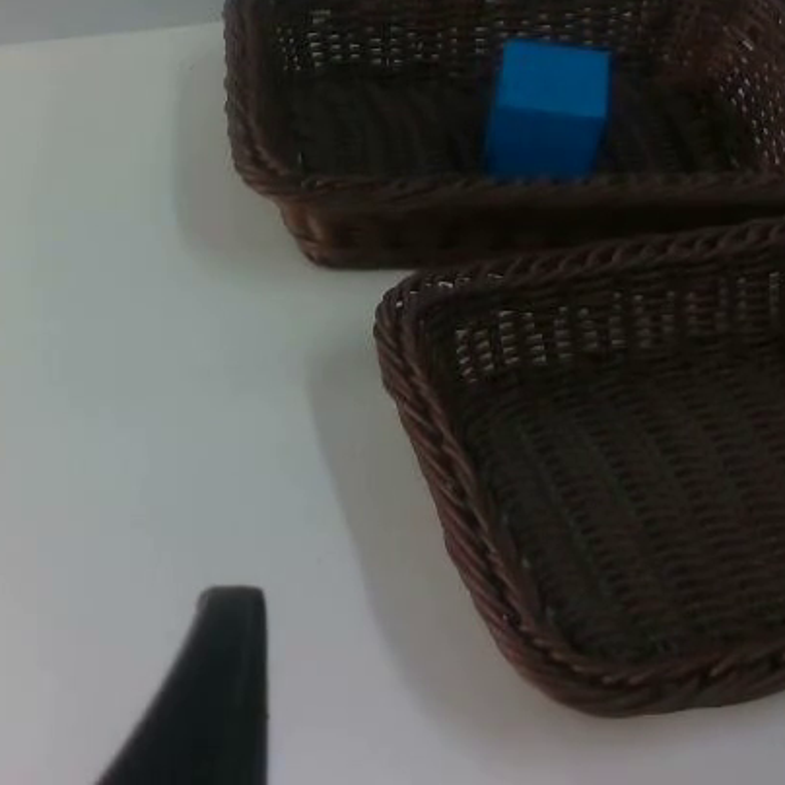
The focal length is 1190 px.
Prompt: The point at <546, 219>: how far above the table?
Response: 2.0 inches

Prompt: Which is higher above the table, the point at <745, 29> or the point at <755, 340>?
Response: the point at <745, 29>

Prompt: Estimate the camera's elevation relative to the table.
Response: 15.9 inches

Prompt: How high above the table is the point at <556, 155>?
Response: 1.8 inches

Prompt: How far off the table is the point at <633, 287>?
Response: 2.0 inches

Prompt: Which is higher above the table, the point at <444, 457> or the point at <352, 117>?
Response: the point at <444, 457>

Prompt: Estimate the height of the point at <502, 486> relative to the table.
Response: 0.6 inches

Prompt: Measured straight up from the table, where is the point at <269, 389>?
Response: 0.0 inches

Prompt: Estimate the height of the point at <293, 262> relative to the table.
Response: 0.0 inches

